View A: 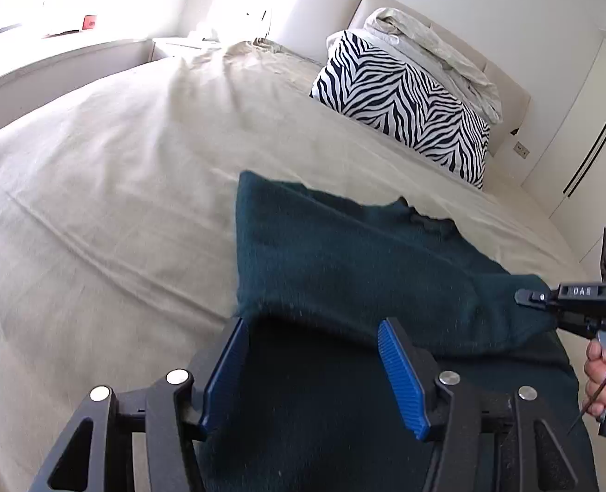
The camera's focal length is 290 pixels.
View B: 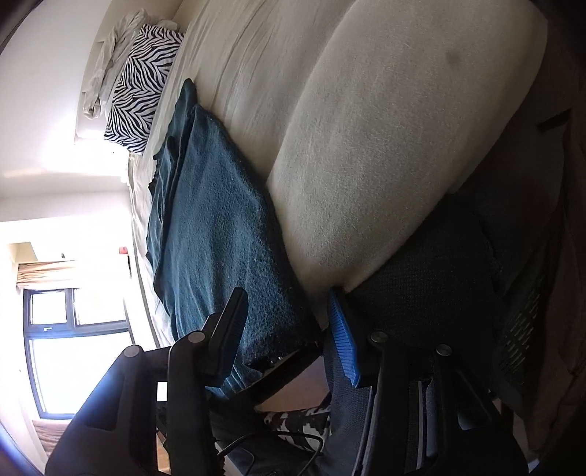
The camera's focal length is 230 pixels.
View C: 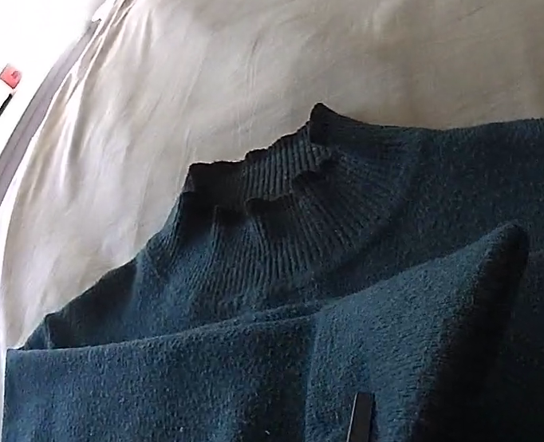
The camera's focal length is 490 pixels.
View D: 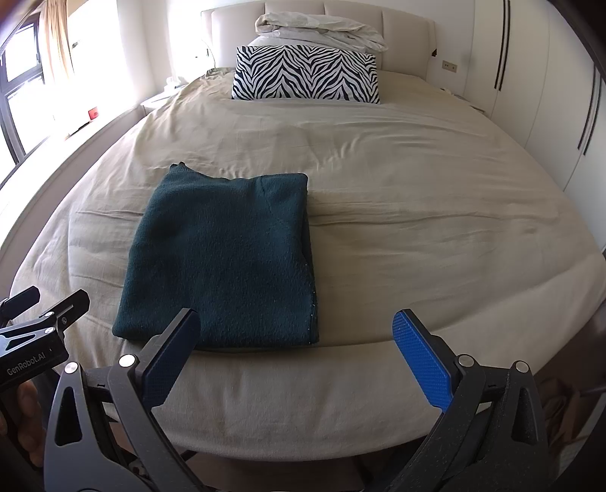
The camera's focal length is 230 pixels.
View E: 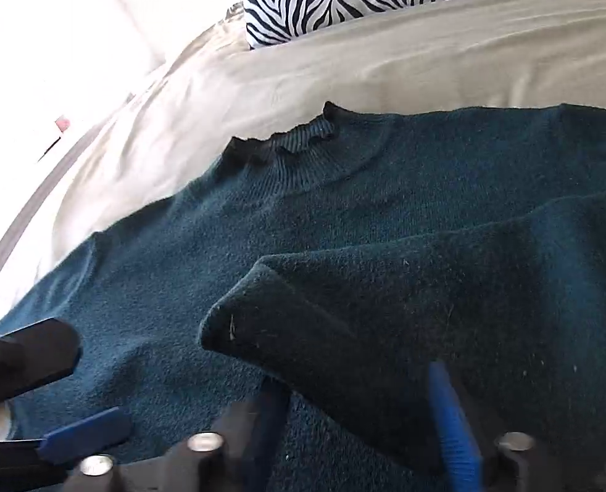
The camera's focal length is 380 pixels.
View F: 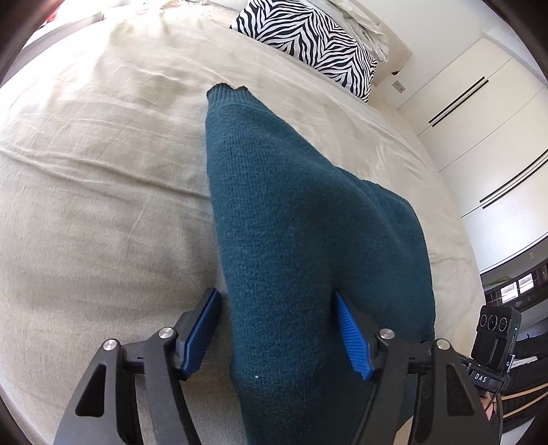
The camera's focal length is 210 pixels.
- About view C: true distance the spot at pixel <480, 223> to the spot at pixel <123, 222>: 280 millimeters
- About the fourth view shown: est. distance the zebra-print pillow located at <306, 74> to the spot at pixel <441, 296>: 1022 millimeters
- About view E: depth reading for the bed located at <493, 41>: 353 millimeters
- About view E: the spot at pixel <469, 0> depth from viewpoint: 514 millimeters
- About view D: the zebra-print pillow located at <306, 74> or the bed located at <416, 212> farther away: the zebra-print pillow
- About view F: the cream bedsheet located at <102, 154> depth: 96 millimeters
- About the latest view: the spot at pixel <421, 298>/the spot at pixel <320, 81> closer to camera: the spot at pixel <421, 298>
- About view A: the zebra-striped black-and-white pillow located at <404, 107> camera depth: 690 millimeters
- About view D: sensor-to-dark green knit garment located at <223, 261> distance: 247 millimeters
